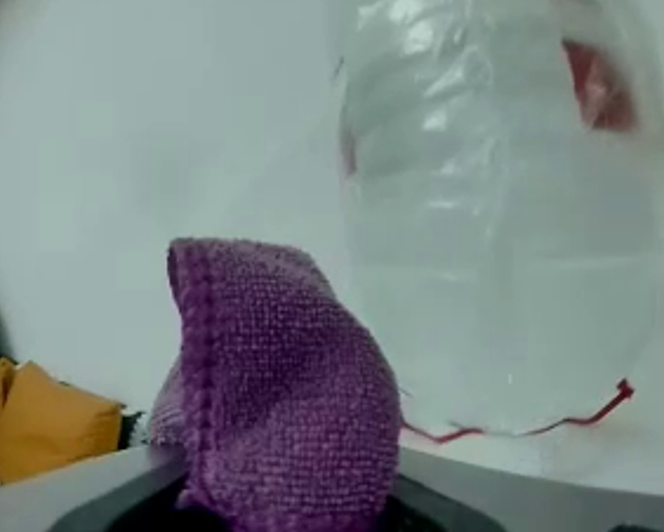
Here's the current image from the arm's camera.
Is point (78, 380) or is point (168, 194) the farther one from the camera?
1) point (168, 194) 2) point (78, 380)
2) point (78, 380)

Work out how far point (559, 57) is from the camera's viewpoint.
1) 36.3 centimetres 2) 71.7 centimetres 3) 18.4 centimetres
3) 18.4 centimetres

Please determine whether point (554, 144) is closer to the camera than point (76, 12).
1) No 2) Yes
2) Yes

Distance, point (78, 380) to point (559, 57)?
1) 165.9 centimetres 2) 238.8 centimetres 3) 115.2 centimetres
3) 115.2 centimetres

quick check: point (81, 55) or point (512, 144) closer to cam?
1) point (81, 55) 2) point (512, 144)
2) point (512, 144)

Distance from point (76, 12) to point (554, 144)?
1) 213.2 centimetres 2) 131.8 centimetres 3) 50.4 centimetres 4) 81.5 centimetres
2) 131.8 centimetres

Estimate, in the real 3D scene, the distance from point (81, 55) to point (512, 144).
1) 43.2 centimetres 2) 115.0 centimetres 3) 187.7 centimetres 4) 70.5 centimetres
2) 115.0 centimetres

